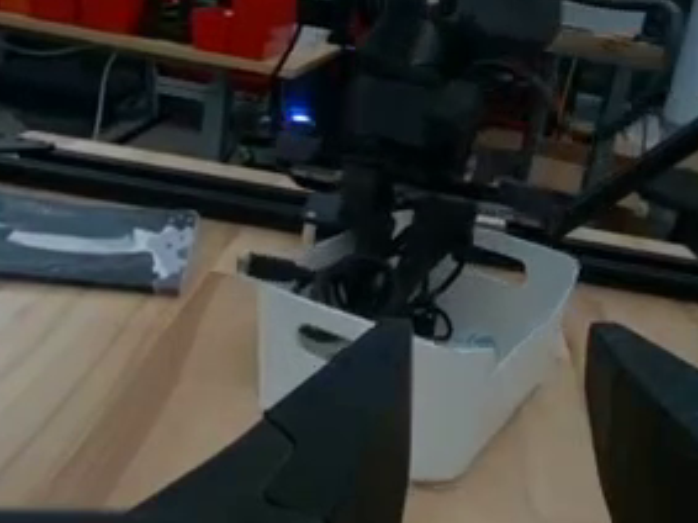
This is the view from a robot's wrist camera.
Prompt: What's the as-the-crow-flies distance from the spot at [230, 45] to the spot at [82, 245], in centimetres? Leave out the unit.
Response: 172.3

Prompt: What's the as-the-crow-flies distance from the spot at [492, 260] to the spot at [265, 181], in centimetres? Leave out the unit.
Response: 35.3

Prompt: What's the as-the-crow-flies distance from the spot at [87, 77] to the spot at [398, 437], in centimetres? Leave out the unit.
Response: 351.5

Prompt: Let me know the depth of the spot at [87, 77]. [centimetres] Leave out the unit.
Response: 335.3

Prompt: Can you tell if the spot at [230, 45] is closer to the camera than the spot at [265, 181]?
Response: no

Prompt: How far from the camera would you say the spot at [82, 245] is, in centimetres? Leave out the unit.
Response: 63.7

